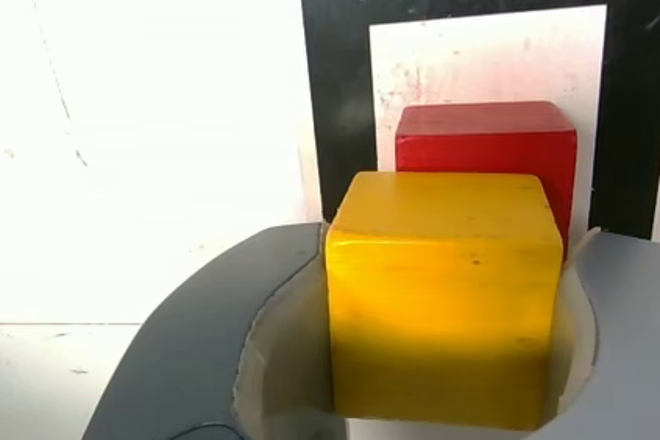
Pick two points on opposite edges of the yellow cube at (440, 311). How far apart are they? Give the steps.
Physical size: about 5.1 cm
Edges: (434, 422), (448, 174)
Size in the image = sqrt((448 - 434)^2 + (422 - 174)^2) = 248 px
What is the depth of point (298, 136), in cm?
18.1
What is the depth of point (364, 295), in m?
0.11
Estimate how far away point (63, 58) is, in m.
0.18
